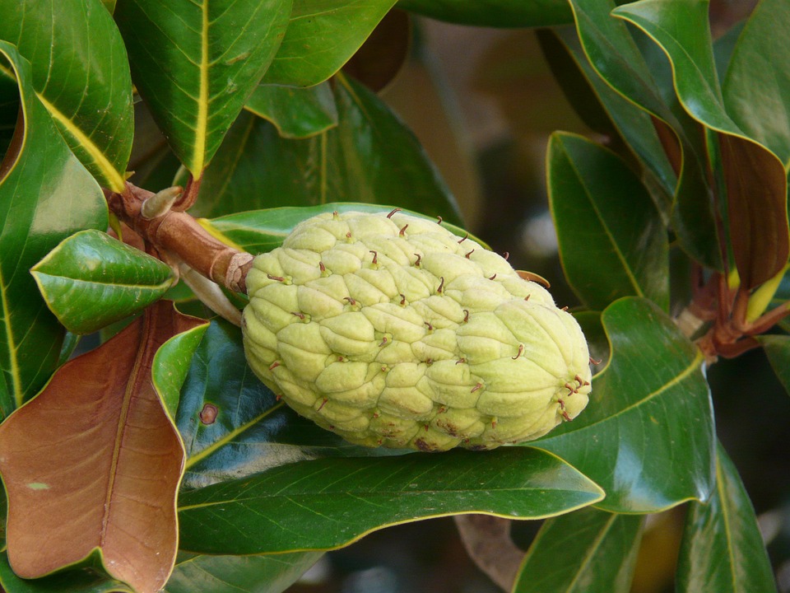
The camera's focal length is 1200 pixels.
Based on this photo, what's the distance between the glossy green leaf at column 373, row 497 and the brown twig at column 182, row 239? Round it. -> 0.09 meters
